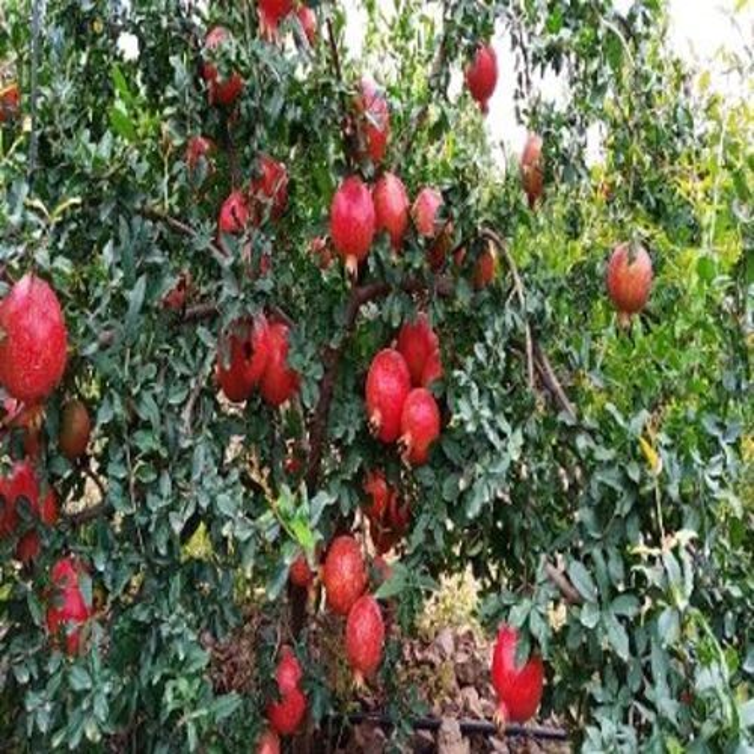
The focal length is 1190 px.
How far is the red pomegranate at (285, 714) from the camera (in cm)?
181.0
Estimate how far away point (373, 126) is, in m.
1.595
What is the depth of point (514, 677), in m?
1.516
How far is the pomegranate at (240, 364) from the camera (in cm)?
164.7
